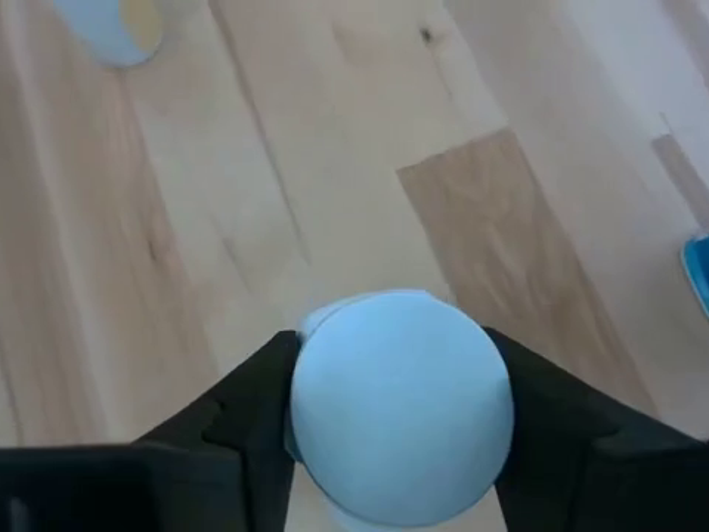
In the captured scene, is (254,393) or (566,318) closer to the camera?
(254,393)

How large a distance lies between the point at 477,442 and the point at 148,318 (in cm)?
13.6

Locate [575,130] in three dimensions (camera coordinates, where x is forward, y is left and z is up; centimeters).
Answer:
(18.5, -8.4, 5.1)

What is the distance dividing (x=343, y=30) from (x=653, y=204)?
13.8cm

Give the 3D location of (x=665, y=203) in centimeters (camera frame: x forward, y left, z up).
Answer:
(17.7, -11.3, 2.3)

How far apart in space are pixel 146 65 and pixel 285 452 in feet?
0.593

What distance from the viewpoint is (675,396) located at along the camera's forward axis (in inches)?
6.39

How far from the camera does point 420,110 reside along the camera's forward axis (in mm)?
189

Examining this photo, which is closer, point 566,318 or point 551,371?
point 551,371

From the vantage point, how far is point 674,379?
164 mm

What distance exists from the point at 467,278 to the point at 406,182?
4.3 cm

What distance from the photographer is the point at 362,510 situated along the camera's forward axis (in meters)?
0.078

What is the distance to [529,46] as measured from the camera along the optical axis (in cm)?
19.3

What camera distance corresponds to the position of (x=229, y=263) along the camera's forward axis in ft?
0.585

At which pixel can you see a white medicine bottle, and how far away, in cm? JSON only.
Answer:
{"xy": [403, 387], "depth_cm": 8.2}

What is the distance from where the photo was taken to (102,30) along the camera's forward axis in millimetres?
178

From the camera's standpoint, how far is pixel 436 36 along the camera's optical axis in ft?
0.644

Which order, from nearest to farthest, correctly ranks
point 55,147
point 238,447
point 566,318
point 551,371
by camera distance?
point 238,447, point 551,371, point 566,318, point 55,147
